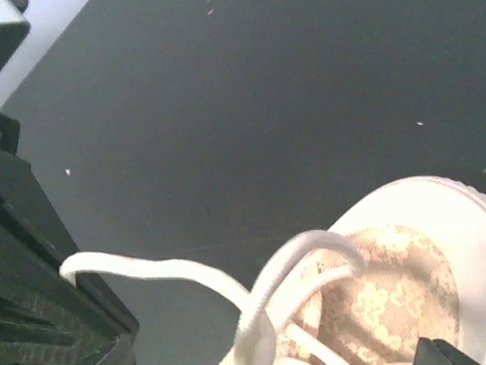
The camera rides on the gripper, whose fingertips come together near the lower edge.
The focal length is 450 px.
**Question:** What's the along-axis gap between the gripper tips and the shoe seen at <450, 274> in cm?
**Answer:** 6.0 cm

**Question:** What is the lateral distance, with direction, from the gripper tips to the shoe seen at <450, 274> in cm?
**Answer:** Right by 6.2 cm

